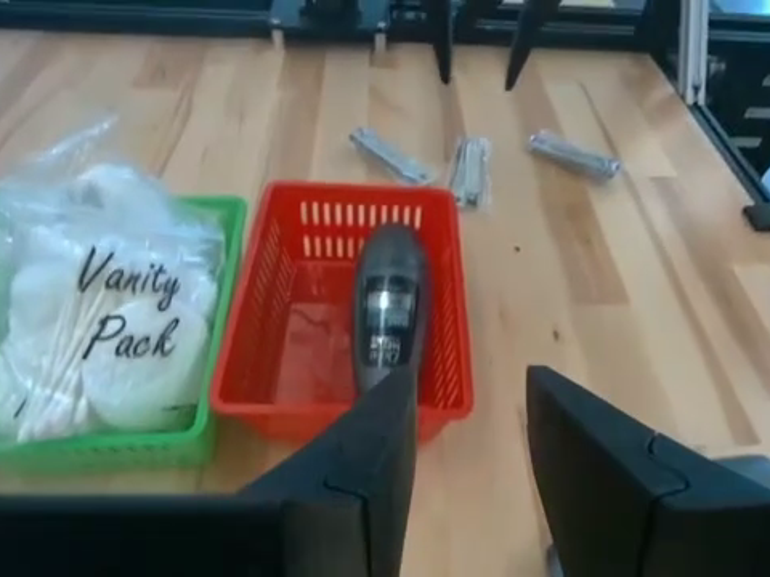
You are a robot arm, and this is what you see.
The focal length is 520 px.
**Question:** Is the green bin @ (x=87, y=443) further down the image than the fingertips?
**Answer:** Yes.

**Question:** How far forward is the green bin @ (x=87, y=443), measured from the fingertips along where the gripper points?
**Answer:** In the pointing direction, the distance still to close between the jaws and the green bin @ (x=87, y=443) is 8 centimeters.

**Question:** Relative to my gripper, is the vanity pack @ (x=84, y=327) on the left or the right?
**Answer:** In the photo, the vanity pack @ (x=84, y=327) is found to the left of the gripper.

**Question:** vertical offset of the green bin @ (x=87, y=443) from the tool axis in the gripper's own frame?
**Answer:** The gripper's vertical error to the green bin @ (x=87, y=443), expressed in its own frame, is 7 centimeters down.

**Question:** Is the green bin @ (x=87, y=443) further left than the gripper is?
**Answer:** Yes

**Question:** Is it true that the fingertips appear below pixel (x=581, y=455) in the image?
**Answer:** No.

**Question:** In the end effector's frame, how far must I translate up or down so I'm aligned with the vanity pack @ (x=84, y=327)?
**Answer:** The up/down move of the end effector in its own frame that lines it up with the vanity pack @ (x=84, y=327) is 3 centimeters down.

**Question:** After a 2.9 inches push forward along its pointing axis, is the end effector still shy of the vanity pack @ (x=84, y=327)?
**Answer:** Yes

